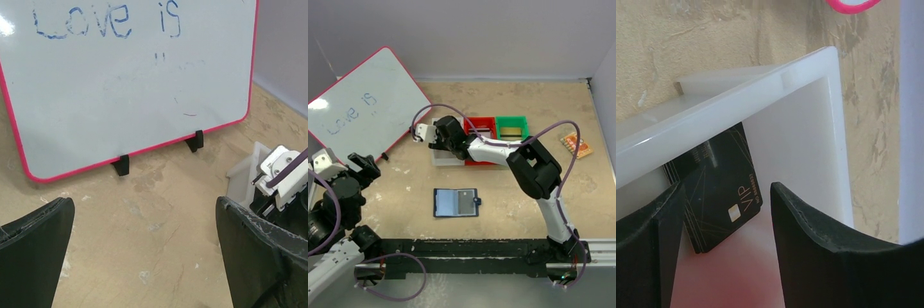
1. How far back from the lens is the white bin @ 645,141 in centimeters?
7.1
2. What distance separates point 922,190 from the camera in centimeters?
45.6
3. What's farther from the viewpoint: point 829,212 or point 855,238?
point 829,212
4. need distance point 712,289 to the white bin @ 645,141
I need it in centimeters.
11.9
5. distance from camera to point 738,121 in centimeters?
9.3
